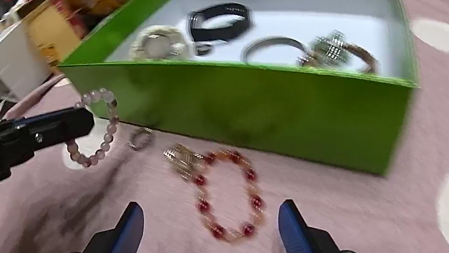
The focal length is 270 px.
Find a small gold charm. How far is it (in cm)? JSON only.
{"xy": [182, 158], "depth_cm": 19.9}
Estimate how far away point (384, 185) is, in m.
0.139
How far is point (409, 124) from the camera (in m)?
0.156
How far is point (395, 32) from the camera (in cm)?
15.2
